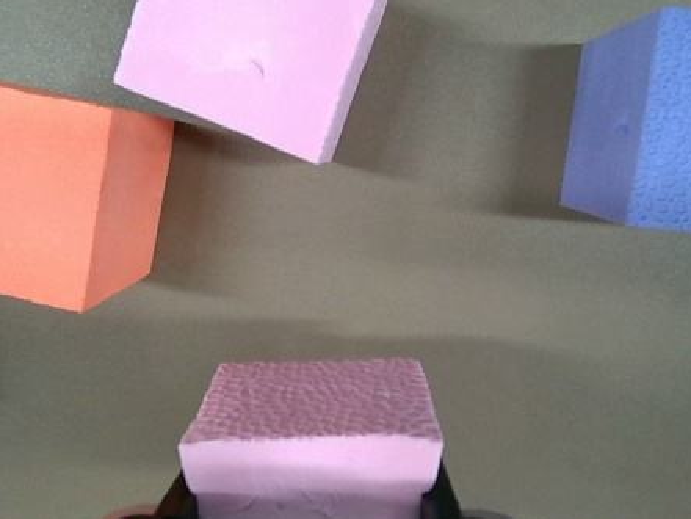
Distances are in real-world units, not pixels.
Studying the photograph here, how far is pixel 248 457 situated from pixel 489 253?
0.139m

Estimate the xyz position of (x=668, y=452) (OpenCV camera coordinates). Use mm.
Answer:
(136, 81, 251)

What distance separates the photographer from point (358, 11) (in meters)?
0.166

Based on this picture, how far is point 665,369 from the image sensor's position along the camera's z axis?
0.244 metres

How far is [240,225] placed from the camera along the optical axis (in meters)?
0.239

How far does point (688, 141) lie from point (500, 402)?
12.5cm

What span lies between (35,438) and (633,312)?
10.02 inches

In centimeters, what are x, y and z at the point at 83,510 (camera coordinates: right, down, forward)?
(-11.4, 11.0, 26.3)

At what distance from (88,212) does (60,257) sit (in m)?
0.017

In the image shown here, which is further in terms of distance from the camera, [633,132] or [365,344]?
[365,344]

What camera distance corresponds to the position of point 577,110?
0.736ft

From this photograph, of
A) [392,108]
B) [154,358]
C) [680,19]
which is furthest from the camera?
[154,358]

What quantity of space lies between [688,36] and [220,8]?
0.129 m

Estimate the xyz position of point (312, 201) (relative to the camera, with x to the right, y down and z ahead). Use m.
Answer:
(-0.013, -0.022, 0.236)

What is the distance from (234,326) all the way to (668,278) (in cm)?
17.4

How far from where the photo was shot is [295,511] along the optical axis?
13.4cm

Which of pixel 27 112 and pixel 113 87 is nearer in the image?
pixel 27 112

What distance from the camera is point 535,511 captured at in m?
0.257

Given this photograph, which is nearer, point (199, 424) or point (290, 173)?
point (199, 424)

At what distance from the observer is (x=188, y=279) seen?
243mm

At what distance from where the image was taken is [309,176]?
235 millimetres

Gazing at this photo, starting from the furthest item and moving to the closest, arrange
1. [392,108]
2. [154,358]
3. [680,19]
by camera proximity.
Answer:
[154,358]
[392,108]
[680,19]

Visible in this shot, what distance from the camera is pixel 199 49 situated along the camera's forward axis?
0.170m
